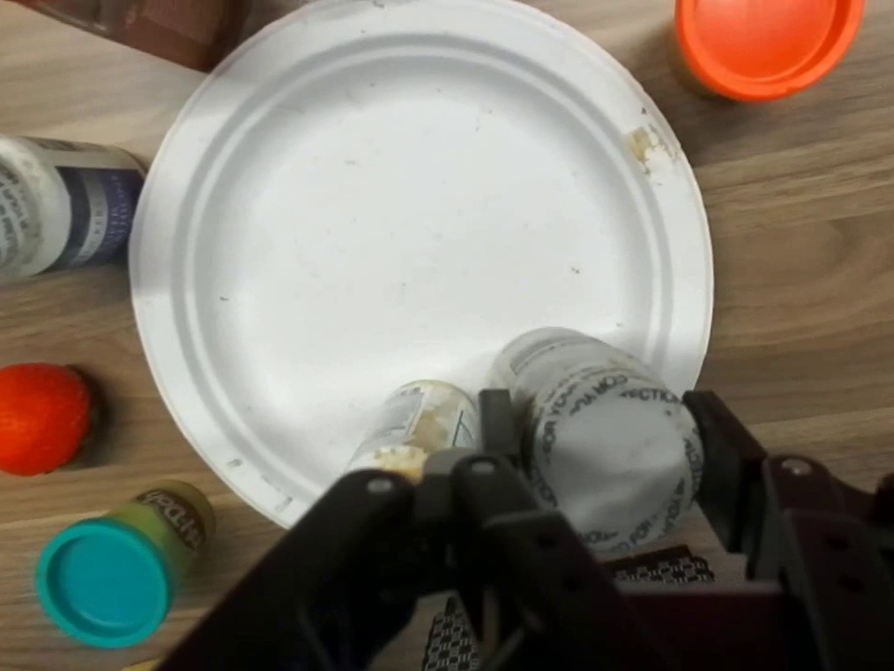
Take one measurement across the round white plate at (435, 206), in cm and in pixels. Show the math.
Actual span ≈ 21.4 cm
Edge pixels: (135, 318), (677, 138)
Span in the image = √((677 − 135)² + (318 − 138)²) = 571 px
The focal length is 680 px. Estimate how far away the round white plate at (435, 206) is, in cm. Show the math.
Depth = focal length × actual span / span in the image = 680 × 21.4 / 571 = 25.5 cm
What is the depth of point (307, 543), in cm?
10.3
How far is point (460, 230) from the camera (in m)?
0.267
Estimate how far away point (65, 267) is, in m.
0.237
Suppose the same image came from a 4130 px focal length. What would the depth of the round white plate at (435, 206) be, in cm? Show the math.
Depth = focal length × actual span / span in the image = 4130 × 21.4 / 571 = 154.8 cm
